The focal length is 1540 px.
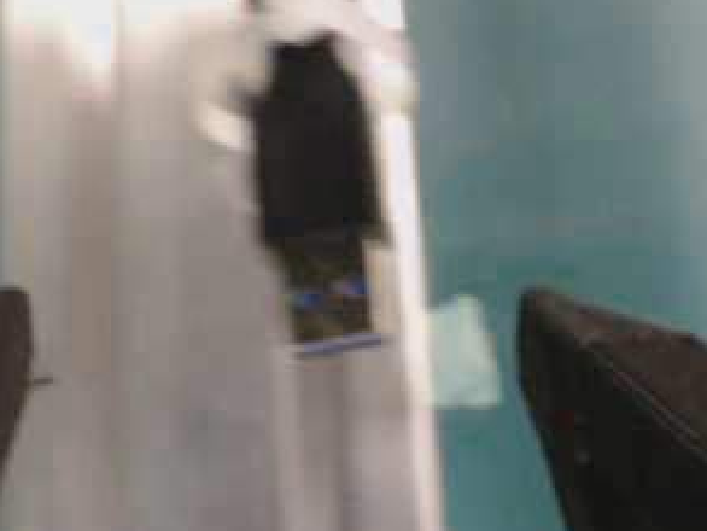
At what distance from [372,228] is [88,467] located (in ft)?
0.24

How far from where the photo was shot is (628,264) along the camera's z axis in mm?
232

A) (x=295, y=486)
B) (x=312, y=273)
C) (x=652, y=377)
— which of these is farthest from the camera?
(x=295, y=486)

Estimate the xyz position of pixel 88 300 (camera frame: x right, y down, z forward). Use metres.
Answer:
(-0.038, 0.005, 0.221)

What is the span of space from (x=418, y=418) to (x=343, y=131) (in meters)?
0.06

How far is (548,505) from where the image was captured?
224 millimetres

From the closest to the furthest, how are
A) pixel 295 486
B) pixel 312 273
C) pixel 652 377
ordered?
1. pixel 652 377
2. pixel 312 273
3. pixel 295 486

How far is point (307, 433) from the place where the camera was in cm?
21.4

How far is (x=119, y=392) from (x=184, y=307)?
15mm

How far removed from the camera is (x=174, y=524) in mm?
213

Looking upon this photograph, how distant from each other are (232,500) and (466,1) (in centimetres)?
8.9

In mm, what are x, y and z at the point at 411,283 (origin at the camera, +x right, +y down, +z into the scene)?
(8, 3, 217)

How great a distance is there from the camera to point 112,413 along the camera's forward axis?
0.22 meters

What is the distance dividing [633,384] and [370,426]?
0.331ft

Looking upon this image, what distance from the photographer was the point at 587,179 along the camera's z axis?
0.24 metres

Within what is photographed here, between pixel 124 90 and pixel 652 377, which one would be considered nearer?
pixel 652 377

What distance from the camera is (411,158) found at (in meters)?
0.22

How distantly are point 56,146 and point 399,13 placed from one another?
2.26 inches

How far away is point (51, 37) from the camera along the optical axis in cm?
23.1

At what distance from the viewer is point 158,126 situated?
0.23 m

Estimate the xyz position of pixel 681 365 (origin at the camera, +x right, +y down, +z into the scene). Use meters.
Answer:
(0.025, 0.008, 0.118)

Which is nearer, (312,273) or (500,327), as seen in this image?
(312,273)

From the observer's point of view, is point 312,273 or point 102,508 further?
point 102,508
